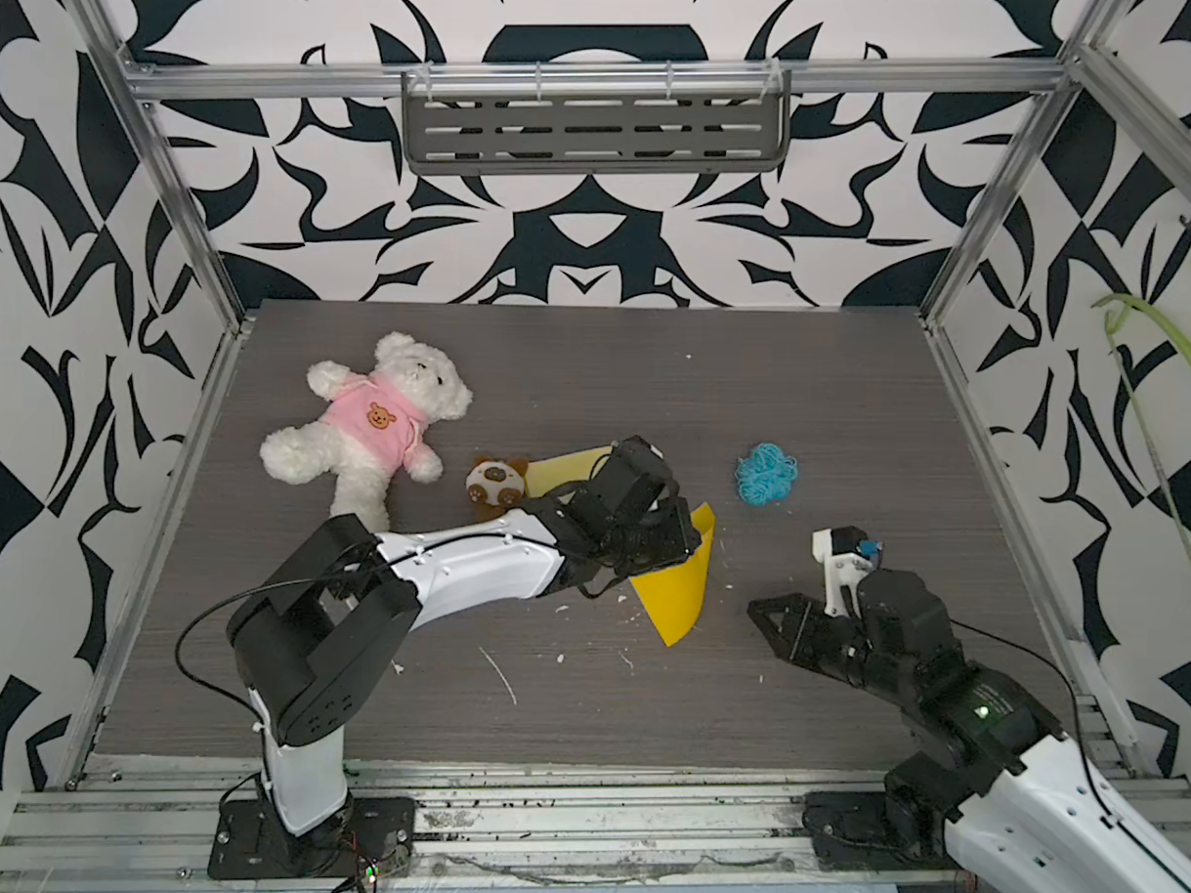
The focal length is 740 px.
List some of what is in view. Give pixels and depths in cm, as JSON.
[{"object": "turquoise yarn ball", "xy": [765, 476], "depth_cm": 99.9}]
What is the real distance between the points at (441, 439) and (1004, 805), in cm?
75.0
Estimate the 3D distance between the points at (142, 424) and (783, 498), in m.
0.883
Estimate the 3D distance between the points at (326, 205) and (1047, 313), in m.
1.029
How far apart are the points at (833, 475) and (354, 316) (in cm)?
79.7
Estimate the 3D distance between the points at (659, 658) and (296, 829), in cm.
42.9
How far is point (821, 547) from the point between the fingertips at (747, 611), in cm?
11.0
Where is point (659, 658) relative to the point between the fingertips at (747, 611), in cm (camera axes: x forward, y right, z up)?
6.9, -8.6, -7.6
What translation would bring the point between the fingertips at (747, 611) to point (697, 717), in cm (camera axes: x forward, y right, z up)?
3.2, -4.9, -13.0
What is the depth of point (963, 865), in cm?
63.7
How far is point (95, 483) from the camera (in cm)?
91.7
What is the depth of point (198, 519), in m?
0.990
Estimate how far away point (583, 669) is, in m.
0.869
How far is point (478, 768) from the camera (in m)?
0.821
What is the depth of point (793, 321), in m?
1.244
